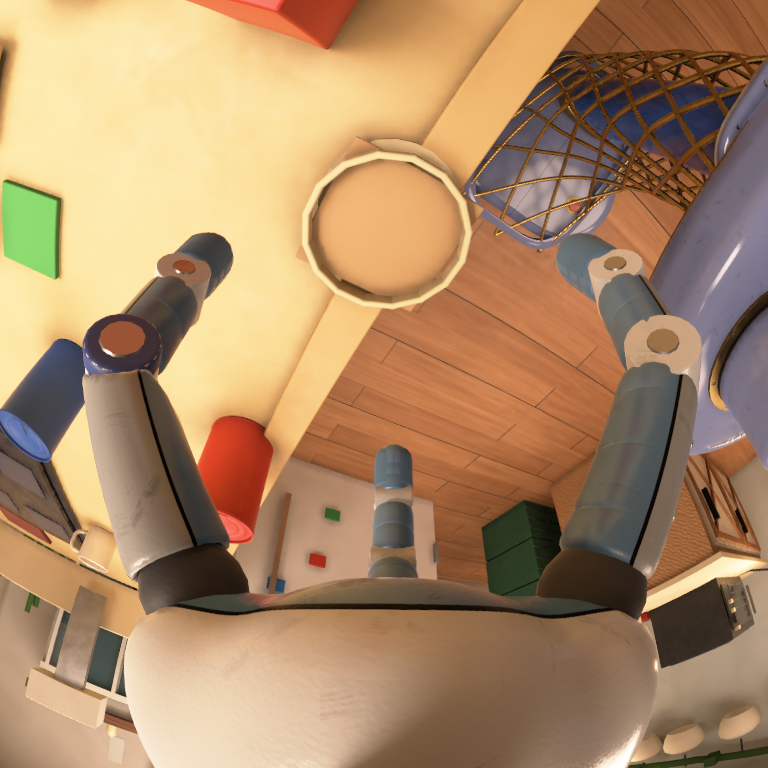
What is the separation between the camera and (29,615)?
1.349 meters

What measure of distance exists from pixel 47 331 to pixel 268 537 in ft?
4.927

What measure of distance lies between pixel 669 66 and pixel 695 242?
33.9 cm

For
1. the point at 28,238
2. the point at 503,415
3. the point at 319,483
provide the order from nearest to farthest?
1. the point at 28,238
2. the point at 503,415
3. the point at 319,483

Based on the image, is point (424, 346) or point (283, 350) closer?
point (283, 350)

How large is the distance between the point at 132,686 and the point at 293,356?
32.4 centimetres

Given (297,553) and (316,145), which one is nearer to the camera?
(316,145)

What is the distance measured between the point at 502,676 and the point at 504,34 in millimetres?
280

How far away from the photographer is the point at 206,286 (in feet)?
0.307

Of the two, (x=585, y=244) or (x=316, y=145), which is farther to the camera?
(x=316, y=145)

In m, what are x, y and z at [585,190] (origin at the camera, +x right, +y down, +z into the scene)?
(0.520, -0.500, 0.788)

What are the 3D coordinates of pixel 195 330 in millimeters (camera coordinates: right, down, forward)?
(-178, -51, 323)

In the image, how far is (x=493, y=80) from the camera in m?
0.176

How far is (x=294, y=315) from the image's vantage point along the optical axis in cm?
31.3

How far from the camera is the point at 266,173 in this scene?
0.756 ft

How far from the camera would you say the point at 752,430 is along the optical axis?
0.690ft

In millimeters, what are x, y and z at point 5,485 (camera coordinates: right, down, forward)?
(-968, 260, 588)

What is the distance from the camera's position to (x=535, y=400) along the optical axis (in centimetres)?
165.5

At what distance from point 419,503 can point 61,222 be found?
7.240 feet

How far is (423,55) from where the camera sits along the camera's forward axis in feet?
0.572

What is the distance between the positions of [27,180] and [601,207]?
3.722 feet

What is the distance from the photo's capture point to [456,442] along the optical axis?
1.862 m

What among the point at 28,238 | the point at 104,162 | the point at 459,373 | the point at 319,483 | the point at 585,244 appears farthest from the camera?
the point at 319,483
